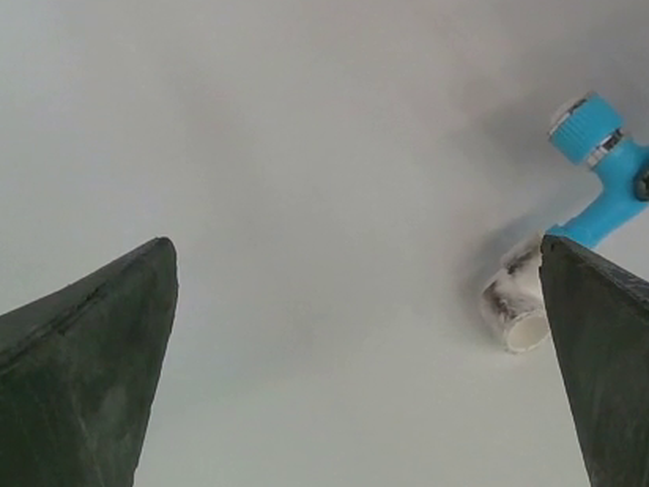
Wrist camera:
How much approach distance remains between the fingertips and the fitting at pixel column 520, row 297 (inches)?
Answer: 3.5
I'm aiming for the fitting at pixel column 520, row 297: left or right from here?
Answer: right
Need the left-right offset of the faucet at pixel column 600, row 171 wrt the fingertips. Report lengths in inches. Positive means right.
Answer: 5.1
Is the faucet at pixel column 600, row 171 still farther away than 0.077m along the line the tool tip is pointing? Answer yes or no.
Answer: yes
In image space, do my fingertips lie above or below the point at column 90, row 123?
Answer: below
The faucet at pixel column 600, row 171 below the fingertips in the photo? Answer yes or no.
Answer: no
